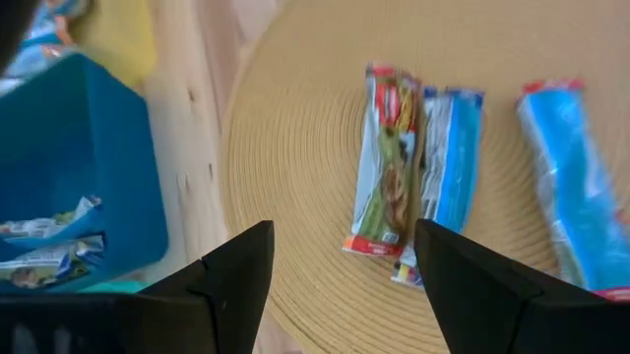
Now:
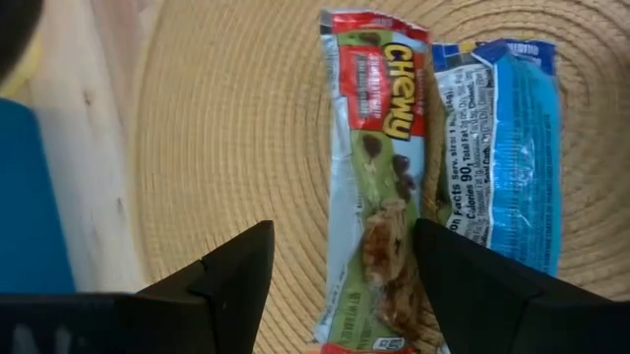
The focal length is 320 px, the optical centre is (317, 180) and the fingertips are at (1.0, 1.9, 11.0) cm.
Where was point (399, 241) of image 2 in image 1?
[400, 182]
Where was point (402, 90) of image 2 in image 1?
[406, 108]
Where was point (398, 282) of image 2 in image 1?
[398, 202]
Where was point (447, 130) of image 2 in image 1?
[427, 129]
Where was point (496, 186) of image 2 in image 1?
[447, 156]
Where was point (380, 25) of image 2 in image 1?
[397, 74]
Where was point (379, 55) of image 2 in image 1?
[396, 90]
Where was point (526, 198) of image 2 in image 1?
[460, 167]
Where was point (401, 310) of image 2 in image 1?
[398, 219]
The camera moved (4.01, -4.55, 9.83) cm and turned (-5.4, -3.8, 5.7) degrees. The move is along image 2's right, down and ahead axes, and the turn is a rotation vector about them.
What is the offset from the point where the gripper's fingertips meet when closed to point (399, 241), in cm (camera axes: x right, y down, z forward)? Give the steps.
Same point in image 1: (400, 182)
Lens distortion: small
Corrected for the turn = (400, 182) rotated by (5.4, 3.8, -5.7) degrees = (422, 142)
Disparity in y = 142 − 241 = -99 px
Pixels from centre = 142 − 180 = -38 px
Depth = (focal length × move down − pixels from centre × move ahead) ÷ disparity = (320 × (-4.55) − (-38) × 9.83) ÷ (-99) = (-1456 − (-373.54)) ÷ (-99) = -1082.46 ÷ (-99) = 10.9 cm
Right of the camera = (x − centre x) × depth ÷ focal length = (399 − 317) × 10.9 ÷ 320 = 2.8 cm
Down from the camera = (y − centre y) × depth ÷ focal length = (241 − 180) × 10.9 ÷ 320 = 2.1 cm
From the fingertips = (right, down, depth) − fingertips = (2.8, 2.1, 10.9) − (1.0, 1.9, 11.0) = (1.8, 0.2, -0.1) cm
Between the fingers? yes
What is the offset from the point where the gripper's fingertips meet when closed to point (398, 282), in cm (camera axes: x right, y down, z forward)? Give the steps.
Same point in image 1: (398, 202)
Lens distortion: small
Corrected for the turn = (398, 202) rotated by (5.4, 3.8, -5.7) degrees = (421, 163)
Disparity in y = 163 − 282 = -119 px
Pixels from centre = 163 − 180 = -17 px
Depth = (focal length × move down − pixels from centre × move ahead) ÷ disparity = (320 × (-4.55) − (-17) × 9.83) ÷ (-119) = (-1456 − (-167.11)) ÷ (-119) = -1288.89 ÷ (-119) = 10.8 cm
Right of the camera = (x − centre x) × depth ÷ focal length = (398 − 317) × 10.8 ÷ 320 = 2.7 cm
Down from the camera = (y − centre y) × depth ÷ focal length = (282 − 180) × 10.8 ÷ 320 = 3.4 cm
From the fingertips = (right, down, depth) − fingertips = (2.7, 3.4, 10.8) − (1.0, 1.9, 11.0) = (1.7, 1.5, -0.2) cm
Between the fingers? maybe
